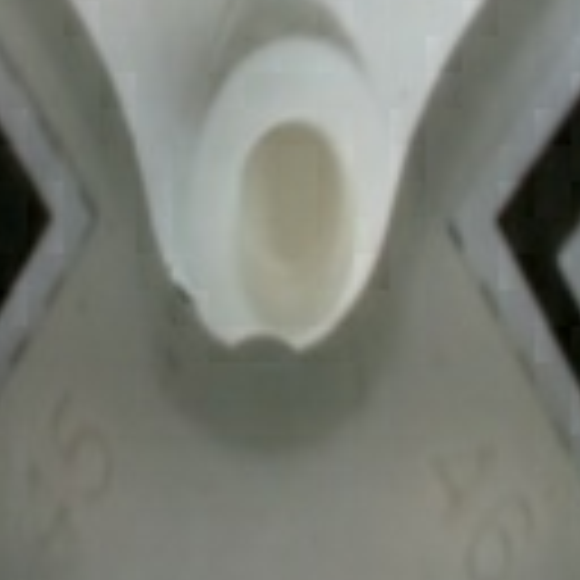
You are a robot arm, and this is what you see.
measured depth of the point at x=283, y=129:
4.8 in.
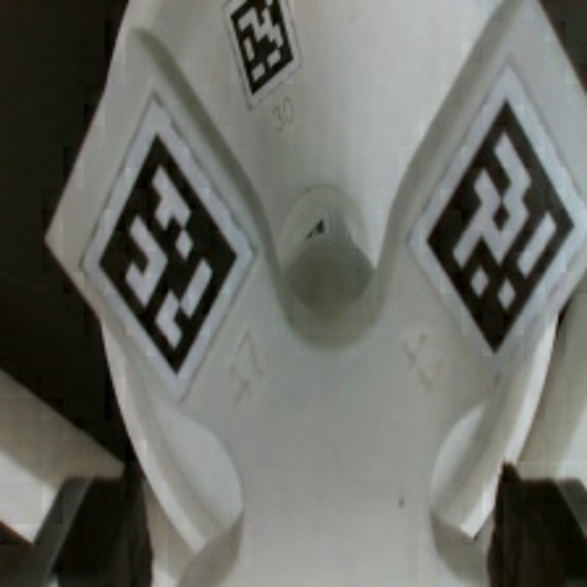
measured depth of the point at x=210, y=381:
3.4 in.
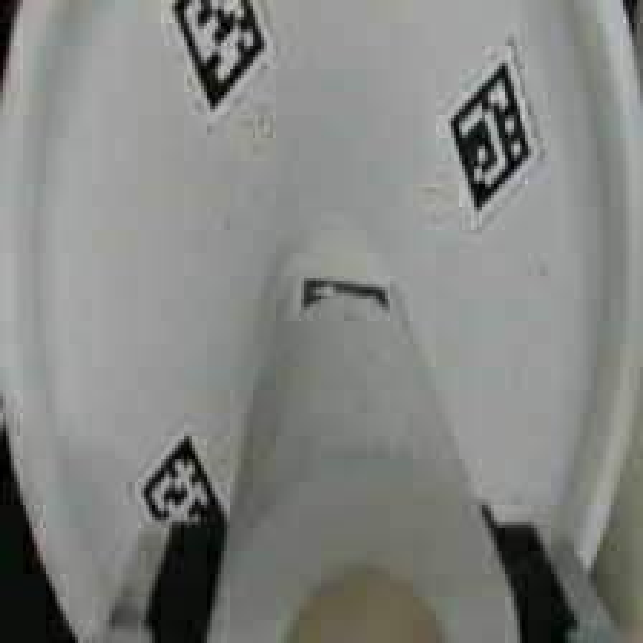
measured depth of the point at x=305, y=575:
2.5 in.
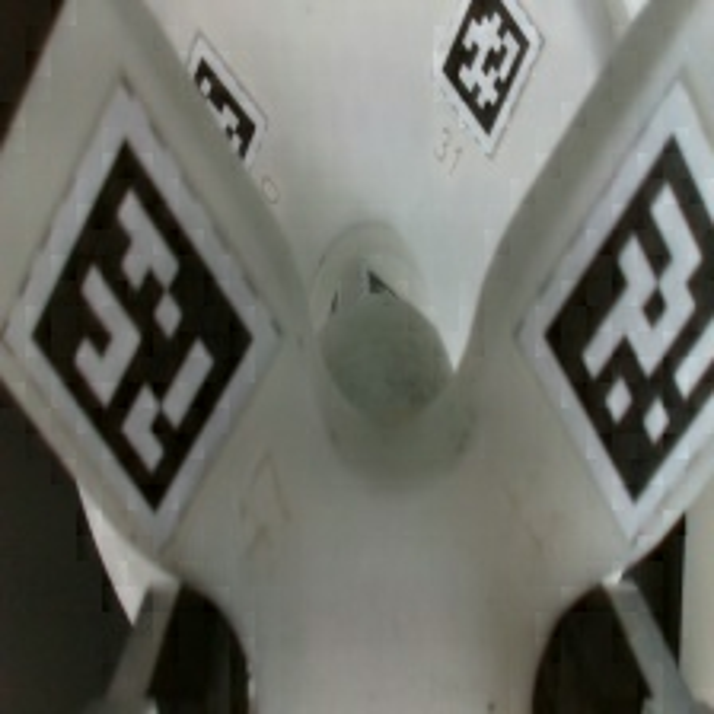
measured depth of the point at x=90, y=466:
2.4 in.
